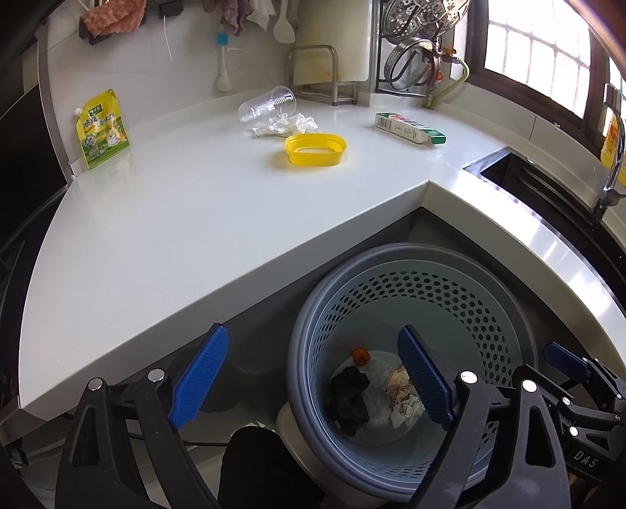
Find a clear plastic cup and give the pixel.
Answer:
[267, 105]

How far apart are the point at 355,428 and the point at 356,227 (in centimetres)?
32.3

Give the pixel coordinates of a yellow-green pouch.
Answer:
[102, 128]

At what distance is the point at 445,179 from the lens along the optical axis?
0.818ft

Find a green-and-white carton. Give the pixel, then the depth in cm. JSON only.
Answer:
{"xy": [409, 128], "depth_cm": 32.3}

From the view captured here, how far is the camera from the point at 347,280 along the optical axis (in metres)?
0.246

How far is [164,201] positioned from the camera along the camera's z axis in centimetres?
21.4

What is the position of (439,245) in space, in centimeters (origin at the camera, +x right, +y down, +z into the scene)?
(17.1, -2.3, 29.5)

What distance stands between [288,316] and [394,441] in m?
0.306

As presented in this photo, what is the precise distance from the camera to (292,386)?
0.546 ft

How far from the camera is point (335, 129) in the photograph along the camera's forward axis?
1.182 feet

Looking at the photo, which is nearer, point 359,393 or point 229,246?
point 229,246

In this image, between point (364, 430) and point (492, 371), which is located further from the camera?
point (364, 430)

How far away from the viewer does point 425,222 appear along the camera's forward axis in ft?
0.962

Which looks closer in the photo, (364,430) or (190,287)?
(190,287)

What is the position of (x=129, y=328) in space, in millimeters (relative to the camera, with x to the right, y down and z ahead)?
(-119, 43, 118)

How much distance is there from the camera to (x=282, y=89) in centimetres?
36.9

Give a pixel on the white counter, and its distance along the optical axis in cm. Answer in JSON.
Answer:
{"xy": [196, 219], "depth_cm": 19.0}

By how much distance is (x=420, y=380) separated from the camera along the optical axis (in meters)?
0.082

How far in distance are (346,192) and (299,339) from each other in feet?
0.456

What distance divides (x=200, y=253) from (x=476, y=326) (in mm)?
333

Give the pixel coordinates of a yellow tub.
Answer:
(316, 150)
